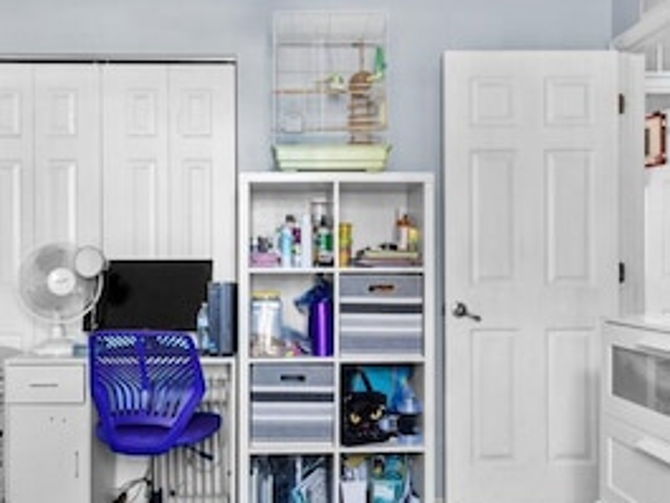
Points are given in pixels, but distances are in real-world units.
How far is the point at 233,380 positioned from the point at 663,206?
318 cm

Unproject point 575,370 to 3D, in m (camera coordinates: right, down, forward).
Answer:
(1.16, 0.59, 3.48)

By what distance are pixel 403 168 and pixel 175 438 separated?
1781 mm

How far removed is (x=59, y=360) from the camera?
118 inches

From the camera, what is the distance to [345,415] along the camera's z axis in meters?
3.14

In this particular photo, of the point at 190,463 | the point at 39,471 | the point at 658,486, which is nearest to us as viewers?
the point at 658,486

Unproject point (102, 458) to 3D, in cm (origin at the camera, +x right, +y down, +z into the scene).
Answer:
(-112, 99, 326)

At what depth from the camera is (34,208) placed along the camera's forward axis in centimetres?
353

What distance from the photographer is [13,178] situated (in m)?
3.53

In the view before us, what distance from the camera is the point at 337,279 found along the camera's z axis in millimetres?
3139

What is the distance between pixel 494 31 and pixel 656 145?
1.71 meters

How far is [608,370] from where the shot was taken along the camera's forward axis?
94.2 inches

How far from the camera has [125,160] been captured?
3566mm

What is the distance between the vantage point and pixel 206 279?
353 centimetres

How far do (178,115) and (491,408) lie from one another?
7.03 feet

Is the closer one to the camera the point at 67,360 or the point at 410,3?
the point at 67,360

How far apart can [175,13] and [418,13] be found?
1231 mm

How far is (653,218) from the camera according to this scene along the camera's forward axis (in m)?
4.84

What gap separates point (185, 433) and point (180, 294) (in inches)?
34.2

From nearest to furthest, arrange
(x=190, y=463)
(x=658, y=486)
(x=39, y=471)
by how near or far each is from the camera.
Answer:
(x=658, y=486) < (x=39, y=471) < (x=190, y=463)

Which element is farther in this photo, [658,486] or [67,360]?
[67,360]

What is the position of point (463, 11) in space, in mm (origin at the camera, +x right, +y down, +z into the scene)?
(648, -1221, 3731)

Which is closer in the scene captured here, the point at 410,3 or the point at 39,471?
the point at 39,471
